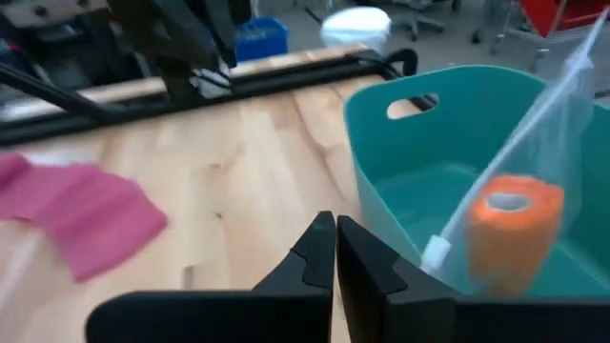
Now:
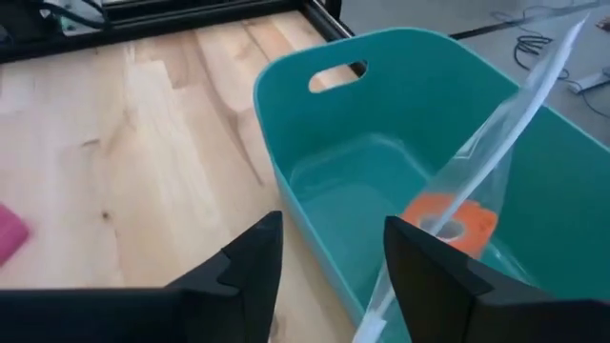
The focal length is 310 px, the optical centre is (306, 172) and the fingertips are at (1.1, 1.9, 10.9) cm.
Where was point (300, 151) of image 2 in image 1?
[382, 172]
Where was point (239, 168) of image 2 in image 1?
[325, 187]
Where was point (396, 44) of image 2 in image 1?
[462, 79]
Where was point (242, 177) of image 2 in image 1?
[327, 194]
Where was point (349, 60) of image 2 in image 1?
[422, 92]
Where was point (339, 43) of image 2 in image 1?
[413, 78]
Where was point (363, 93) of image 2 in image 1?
[435, 124]
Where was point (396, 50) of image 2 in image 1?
[464, 83]
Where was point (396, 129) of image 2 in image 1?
[468, 157]
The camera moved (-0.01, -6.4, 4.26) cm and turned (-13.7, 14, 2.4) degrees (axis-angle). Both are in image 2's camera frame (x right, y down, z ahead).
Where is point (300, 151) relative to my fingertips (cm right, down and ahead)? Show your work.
In image 1: (382, 172)
Lens distortion: small
Without the rotation = (382, 172) rotated by (13.7, -14, -2.4) degrees = (304, 96)
Parallax in y = 96 − 151 = -55 px
Pixels from centre = 96 − 172 = -76 px
Depth = (focal length × move down − pixels from centre × move ahead) / parallax = (310 × (-6.4) − (-76) × 4.26) / (-55) = (-1984 − (-323.76)) / (-55) = -1660.24 / (-55) = 30.2 cm
Right of the camera = (x − centre x) × depth / focal length = (300 − 306) × 30.2 / 310 = -0.6 cm
Down from the camera = (y − centre y) × depth / focal length = (151 − 172) × 30.2 / 310 = -2.0 cm
From the fingertips = (right, down, depth) − fingertips = (-0.6, -2.0, 30.2) − (1.1, 1.9, 10.9) = (-1.7, -3.9, 19.3) cm
Between the fingers? no
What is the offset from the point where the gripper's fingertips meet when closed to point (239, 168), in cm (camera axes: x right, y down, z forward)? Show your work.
In image 1: (325, 187)
Lens distortion: small
Without the rotation = (325, 187) rotated by (13.7, -14, -2.4) degrees = (247, 112)
Parallax in y = 112 − 168 = -56 px
Pixels from centre = 112 − 172 = -60 px
Depth = (focal length × move down − pixels from centre × move ahead) / parallax = (310 × (-6.4) − (-60) × 4.26) / (-56) = (-1984 − (-255.6)) / (-56) = -1728.4 / (-56) = 30.9 cm
Right of the camera = (x − centre x) × depth / focal length = (239 − 306) × 30.9 / 310 = -6.7 cm
Down from the camera = (y − centre y) × depth / focal length = (168 − 172) × 30.9 / 310 = -0.4 cm
From the fingertips = (right, down, depth) − fingertips = (-6.7, -0.4, 30.9) − (1.1, 1.9, 10.9) = (-7.8, -2.3, 20.0) cm
Between the fingers? no
